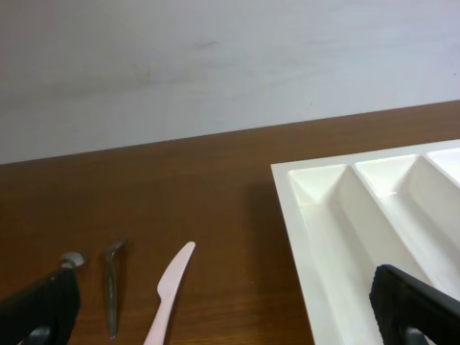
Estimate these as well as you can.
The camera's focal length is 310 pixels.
* **L/R of the pale pink plastic knife @ (x=172, y=277) w.r.t. gripper:** left
